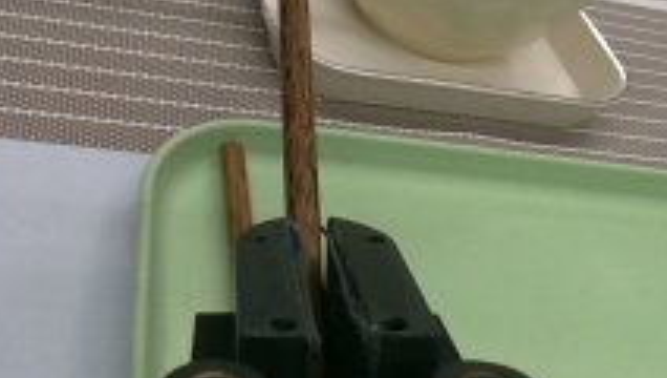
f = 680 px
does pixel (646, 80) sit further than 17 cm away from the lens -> yes
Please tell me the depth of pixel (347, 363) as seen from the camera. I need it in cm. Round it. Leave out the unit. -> 8
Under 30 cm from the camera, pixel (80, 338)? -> yes
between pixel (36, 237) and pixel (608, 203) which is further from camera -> pixel (608, 203)
